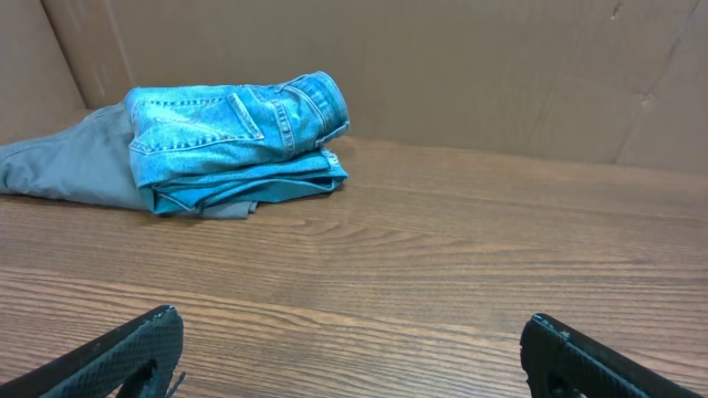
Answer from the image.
Please give the horizontal and the vertical move that line up the jaws with the waistband. I need it in mm. Use a full sentence. -> Depth aside, aligning with the waistband needs a move of 48 mm left and 8 mm up.
Give me the fingertip distance to the back pocket. I need it in mm. Use a full sentence. -> From the end effector fingertips to the back pocket it is 381 mm.
How far ahead of the fingertips, in the direction they point, is the waistband, in mm? Use a full sentence. -> The along-axis distance from the fingertips to the waistband works out to 376 mm.
